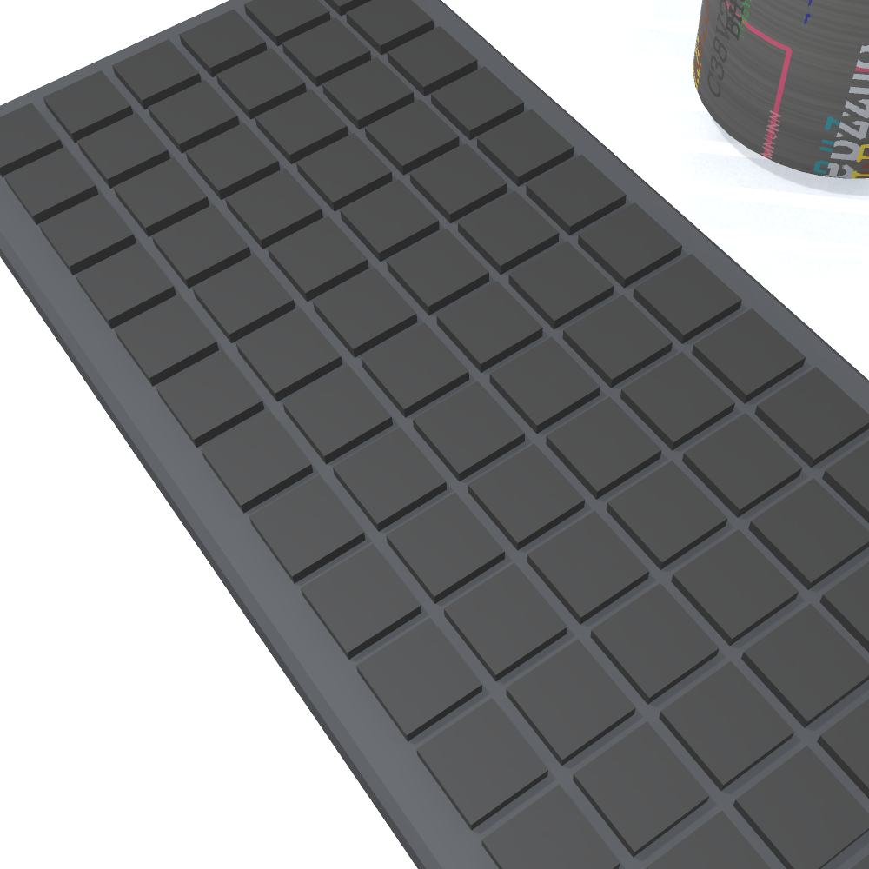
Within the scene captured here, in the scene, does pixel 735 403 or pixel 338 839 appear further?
pixel 735 403

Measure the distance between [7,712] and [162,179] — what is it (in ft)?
0.411

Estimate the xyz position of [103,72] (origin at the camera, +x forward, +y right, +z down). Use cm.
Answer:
(32.9, -8.3, -9.1)

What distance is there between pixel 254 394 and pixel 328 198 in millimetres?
56

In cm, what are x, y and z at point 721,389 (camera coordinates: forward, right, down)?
(26.3, 5.8, -0.9)

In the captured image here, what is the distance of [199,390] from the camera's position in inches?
10.58

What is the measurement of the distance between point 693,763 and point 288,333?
4.72 inches

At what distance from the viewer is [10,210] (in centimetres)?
30.4

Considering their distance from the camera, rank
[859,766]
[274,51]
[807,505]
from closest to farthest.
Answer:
[859,766] → [807,505] → [274,51]

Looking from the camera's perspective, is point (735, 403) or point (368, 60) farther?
point (368, 60)

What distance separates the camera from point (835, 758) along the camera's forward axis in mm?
222

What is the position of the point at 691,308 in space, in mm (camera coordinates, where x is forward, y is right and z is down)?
(275, 54, -26)

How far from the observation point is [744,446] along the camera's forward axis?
25.5cm

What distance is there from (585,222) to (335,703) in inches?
4.84

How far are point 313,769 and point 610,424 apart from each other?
87 mm

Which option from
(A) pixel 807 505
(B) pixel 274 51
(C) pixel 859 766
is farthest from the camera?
(B) pixel 274 51

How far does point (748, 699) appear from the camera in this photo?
0.226 metres

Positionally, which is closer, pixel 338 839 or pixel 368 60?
pixel 338 839

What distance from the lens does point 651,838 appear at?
0.702ft

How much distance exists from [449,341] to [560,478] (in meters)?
0.042

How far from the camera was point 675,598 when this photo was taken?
0.241 m

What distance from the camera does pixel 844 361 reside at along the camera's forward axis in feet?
0.884

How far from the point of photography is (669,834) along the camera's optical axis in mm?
217
